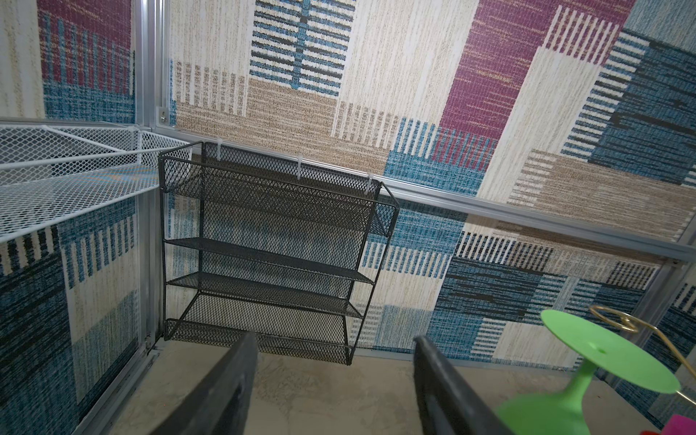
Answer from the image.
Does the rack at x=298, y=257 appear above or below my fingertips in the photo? above
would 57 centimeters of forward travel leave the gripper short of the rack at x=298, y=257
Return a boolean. false
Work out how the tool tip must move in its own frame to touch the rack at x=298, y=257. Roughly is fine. 0.08 meters left; 0.23 meters down; 0.36 meters forward
